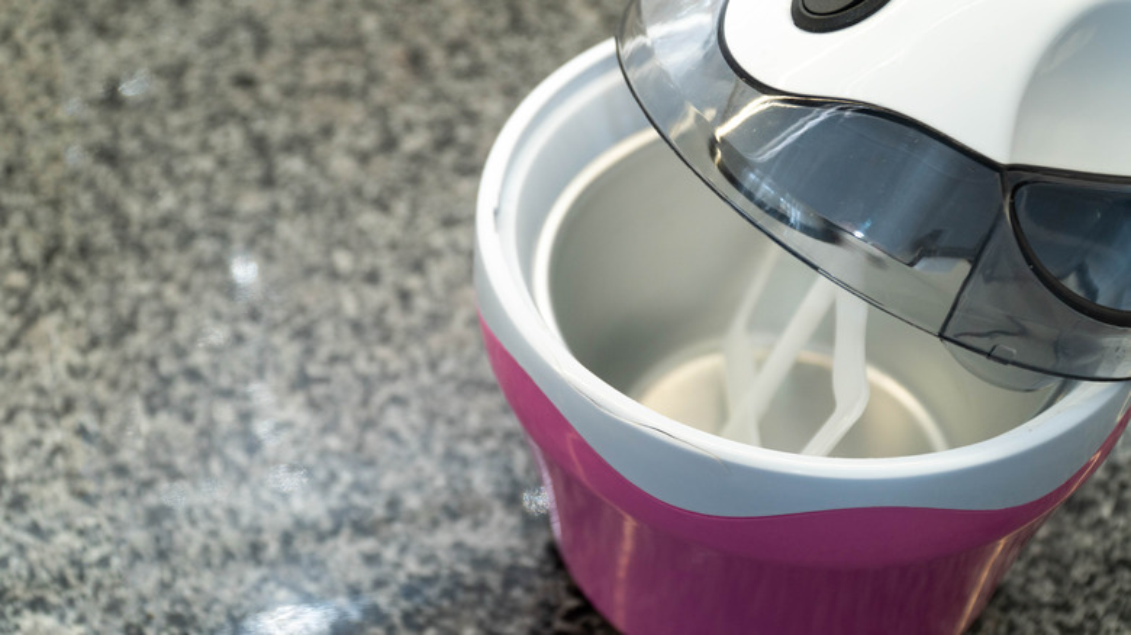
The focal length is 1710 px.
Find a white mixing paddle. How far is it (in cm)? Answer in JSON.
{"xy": [777, 363], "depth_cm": 53.9}
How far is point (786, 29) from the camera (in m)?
0.439
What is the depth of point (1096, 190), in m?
0.418
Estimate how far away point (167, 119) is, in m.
0.713
